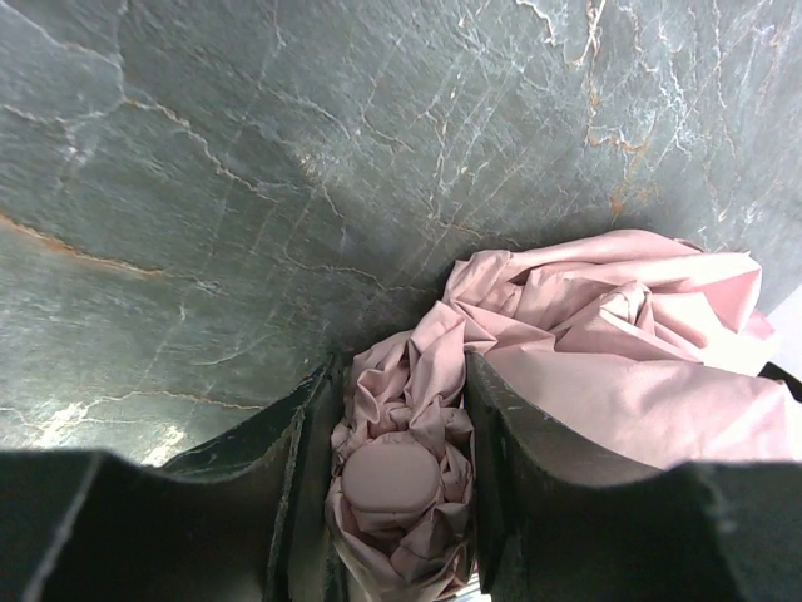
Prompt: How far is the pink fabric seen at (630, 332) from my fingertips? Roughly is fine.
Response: around 73 millimetres

